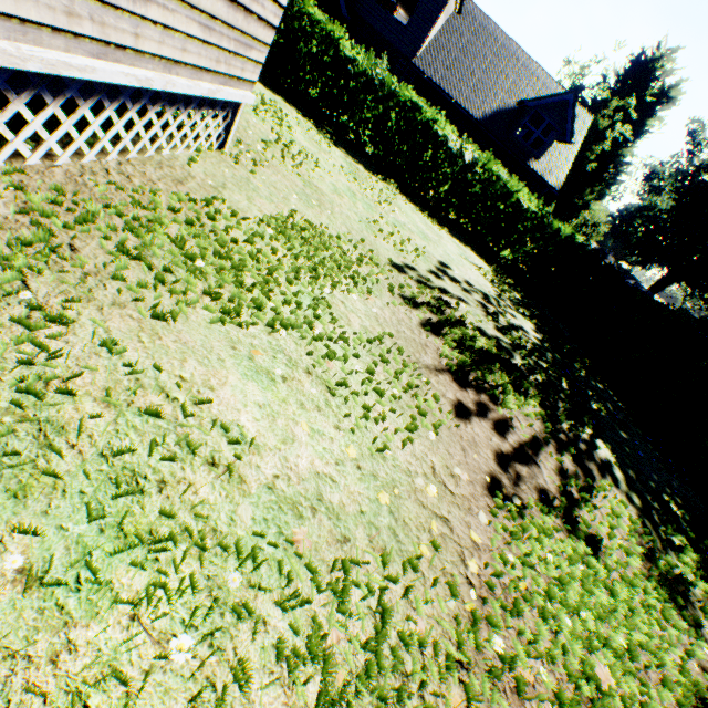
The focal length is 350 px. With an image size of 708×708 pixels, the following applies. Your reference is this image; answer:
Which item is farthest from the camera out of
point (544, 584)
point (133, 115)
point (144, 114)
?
point (144, 114)

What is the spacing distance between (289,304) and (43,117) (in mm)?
2437

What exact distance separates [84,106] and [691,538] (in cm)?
935

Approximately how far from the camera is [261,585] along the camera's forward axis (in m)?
1.77

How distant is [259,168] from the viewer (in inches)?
241

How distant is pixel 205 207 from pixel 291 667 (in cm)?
434

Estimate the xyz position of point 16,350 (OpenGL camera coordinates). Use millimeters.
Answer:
(-1744, 20, -1827)

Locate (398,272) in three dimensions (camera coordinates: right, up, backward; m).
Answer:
(0.83, 1.51, -6.56)

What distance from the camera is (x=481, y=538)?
2.87 m

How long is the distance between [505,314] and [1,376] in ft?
27.3

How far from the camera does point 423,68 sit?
18.4 metres

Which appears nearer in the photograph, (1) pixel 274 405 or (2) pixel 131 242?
(1) pixel 274 405

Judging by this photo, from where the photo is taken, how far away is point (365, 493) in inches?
101

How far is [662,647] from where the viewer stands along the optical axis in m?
3.14

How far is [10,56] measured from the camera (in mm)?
2225

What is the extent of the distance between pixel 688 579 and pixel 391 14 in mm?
23919

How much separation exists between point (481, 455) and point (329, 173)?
7.40 meters

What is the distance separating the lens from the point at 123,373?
82.8 inches

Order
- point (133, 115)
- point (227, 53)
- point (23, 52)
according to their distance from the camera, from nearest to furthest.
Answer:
point (23, 52) < point (133, 115) < point (227, 53)

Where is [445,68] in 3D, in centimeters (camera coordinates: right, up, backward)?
(488, 1530, -1894)

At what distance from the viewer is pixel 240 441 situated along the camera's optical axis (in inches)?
87.2

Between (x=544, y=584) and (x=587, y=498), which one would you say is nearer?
(x=544, y=584)

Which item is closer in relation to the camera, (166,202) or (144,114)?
(166,202)
